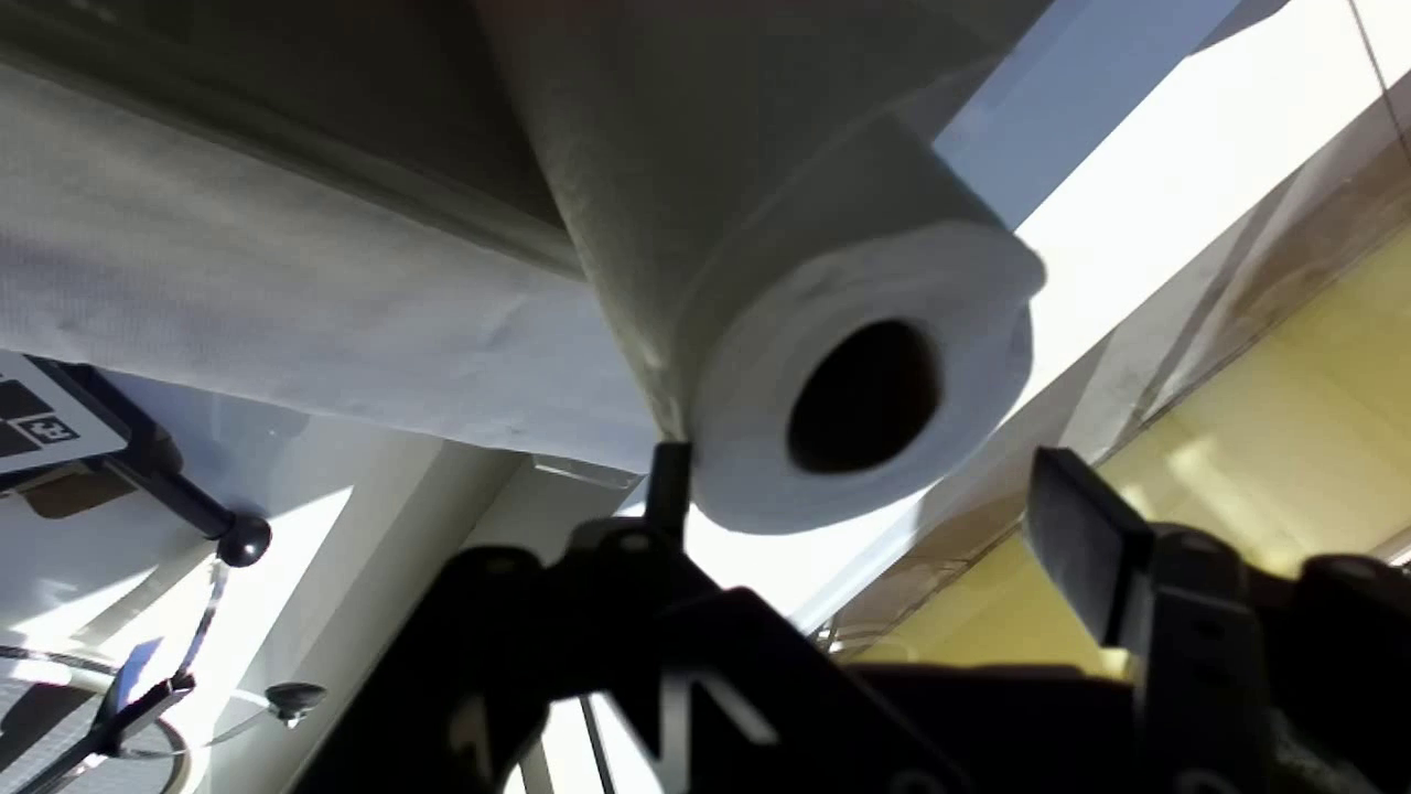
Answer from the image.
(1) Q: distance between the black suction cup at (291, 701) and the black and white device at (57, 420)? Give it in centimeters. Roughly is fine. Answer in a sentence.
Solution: The Euclidean distance from the black suction cup at (291, 701) to the black and white device at (57, 420) measures 24 cm.
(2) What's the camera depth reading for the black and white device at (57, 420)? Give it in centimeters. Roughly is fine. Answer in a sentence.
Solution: The distance from the camera to the black and white device at (57, 420) is 32 cm.
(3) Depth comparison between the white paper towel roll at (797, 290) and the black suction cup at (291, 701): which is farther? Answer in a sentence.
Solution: Of the white paper towel roll at (797, 290) and the black suction cup at (291, 701), the more distant from the viewpoint is the black suction cup.
